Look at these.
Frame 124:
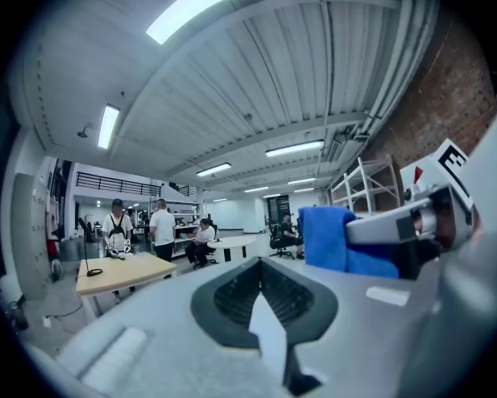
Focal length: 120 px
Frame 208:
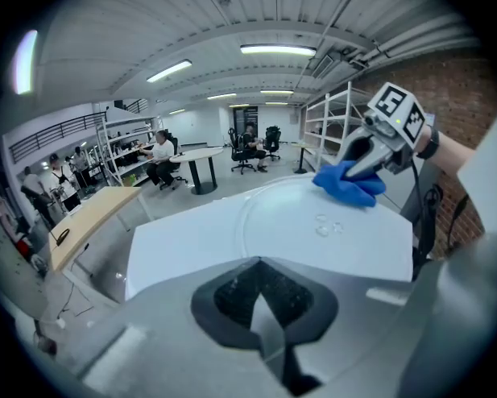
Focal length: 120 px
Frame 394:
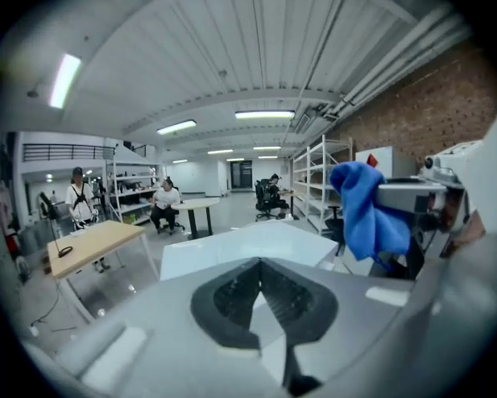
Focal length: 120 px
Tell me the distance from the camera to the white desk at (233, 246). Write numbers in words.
one foot
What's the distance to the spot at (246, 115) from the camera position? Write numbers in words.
seven feet
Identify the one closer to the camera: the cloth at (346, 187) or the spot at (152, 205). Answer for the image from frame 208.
the cloth at (346, 187)
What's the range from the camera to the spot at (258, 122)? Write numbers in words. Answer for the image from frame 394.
ten feet
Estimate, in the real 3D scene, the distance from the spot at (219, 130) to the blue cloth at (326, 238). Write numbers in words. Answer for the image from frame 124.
eight feet
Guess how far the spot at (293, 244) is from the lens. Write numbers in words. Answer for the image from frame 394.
one foot
